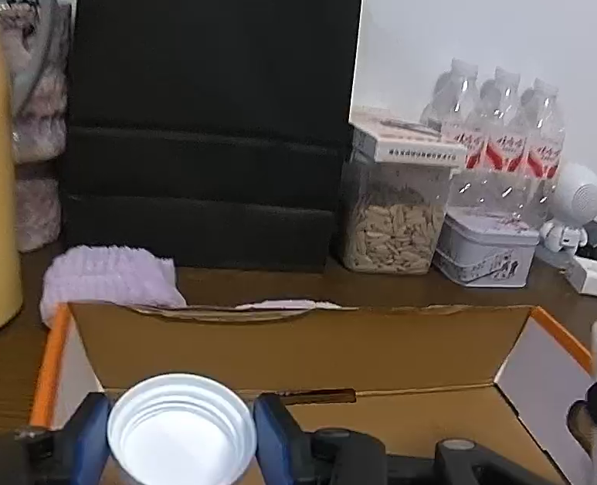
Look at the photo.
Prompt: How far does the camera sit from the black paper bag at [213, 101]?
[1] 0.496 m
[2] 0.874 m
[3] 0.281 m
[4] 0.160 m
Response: 1

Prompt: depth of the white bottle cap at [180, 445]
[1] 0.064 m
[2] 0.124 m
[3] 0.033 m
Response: 2

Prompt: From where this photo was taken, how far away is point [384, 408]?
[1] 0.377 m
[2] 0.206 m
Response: 1

